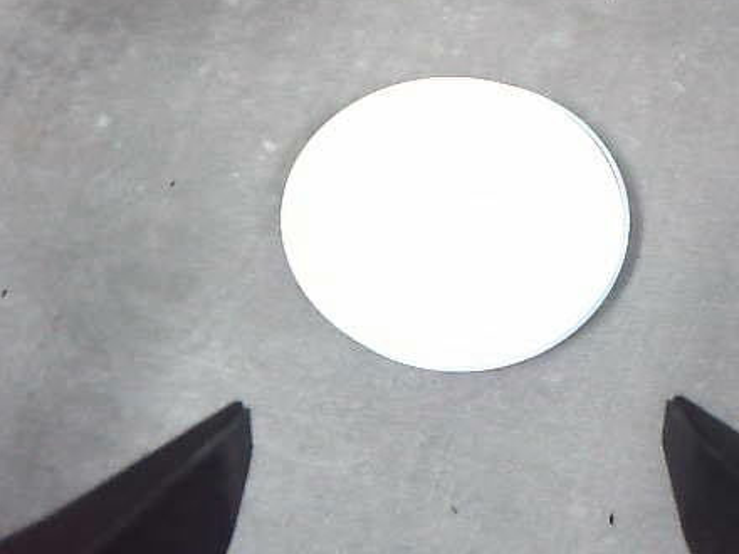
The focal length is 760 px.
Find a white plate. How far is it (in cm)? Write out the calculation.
Pixel: (455, 212)
Edge pixels: (281, 224), (628, 224)
Apparent span = 628 - 281 = 347 px
Physical span ≈ 21.8 cm
Distance = focal length * physical span / apparent span = 760 * 21.8 / 347 = 47.7 cm
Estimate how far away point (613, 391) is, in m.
0.428
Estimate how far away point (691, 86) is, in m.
0.524
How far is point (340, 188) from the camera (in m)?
0.494
